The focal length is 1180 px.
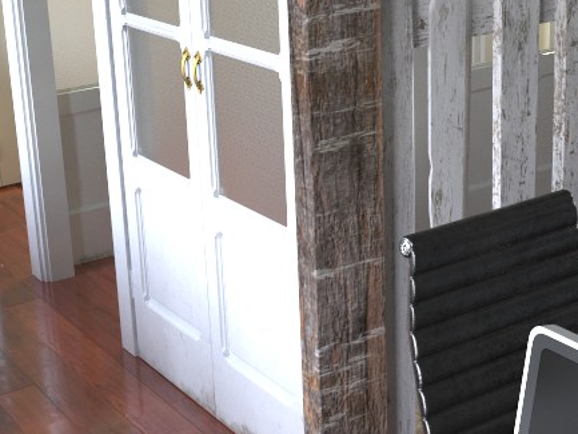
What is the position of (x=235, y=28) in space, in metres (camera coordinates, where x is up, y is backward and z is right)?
(0.49, -3.03, -0.14)

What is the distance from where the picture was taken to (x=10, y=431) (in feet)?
11.7

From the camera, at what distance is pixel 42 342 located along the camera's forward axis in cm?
415

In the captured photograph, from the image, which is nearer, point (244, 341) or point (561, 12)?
point (561, 12)

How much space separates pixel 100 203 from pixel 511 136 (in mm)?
2471

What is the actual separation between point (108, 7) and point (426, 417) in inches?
75.8

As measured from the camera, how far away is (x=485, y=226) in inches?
88.1

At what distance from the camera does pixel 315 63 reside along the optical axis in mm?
2271

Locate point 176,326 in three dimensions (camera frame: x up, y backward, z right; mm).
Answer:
(-340, -3704, -351)

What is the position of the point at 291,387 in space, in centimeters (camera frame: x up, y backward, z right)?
(-46, -320, 1)

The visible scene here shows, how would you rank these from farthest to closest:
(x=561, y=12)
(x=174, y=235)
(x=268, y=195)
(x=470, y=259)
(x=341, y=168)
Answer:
1. (x=174, y=235)
2. (x=268, y=195)
3. (x=561, y=12)
4. (x=341, y=168)
5. (x=470, y=259)

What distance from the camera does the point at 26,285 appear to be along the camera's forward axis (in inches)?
182

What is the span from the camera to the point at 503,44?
2598 mm

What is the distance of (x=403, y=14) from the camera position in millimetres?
2412

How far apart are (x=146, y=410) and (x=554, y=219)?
175 cm

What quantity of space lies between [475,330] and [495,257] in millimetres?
144

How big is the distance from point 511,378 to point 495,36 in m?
0.77

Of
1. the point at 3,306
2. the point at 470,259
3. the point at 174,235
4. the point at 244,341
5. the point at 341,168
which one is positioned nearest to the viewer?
the point at 470,259

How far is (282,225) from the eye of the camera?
3055 mm

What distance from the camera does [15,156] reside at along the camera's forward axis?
576 cm

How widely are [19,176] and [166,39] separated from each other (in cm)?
265

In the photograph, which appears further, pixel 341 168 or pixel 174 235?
pixel 174 235

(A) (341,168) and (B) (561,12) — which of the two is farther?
(B) (561,12)
